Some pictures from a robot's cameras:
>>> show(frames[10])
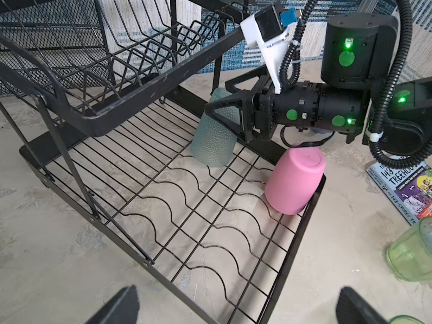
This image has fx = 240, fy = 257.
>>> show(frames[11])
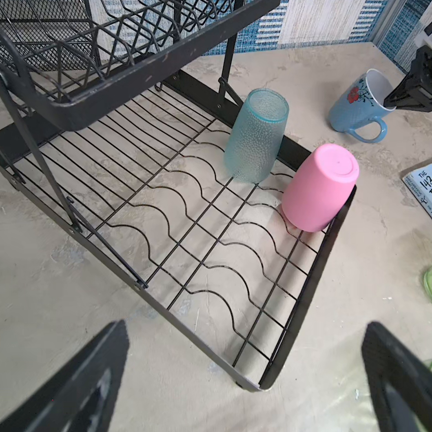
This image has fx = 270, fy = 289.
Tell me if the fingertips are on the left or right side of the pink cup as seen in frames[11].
left
